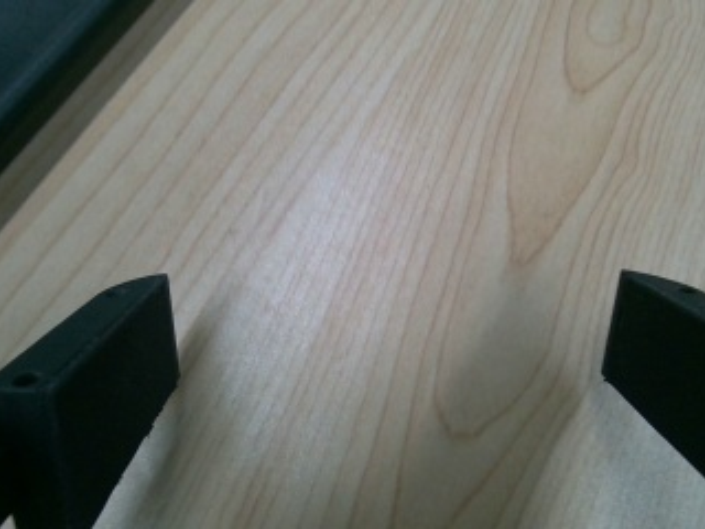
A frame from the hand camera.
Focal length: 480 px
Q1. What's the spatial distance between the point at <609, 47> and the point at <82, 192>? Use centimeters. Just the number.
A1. 22.2

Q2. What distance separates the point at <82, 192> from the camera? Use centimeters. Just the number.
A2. 16.9

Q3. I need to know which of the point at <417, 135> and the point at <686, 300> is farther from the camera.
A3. point at <417, 135>

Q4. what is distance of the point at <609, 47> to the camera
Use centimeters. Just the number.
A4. 20.8

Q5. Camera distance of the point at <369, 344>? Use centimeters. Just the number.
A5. 15.8

